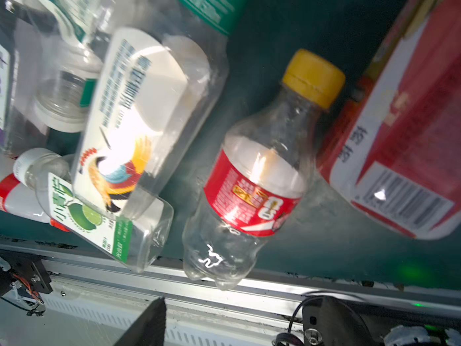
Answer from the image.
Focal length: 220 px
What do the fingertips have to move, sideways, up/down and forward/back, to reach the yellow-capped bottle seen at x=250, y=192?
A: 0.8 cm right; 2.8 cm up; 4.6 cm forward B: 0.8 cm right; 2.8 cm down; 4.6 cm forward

A

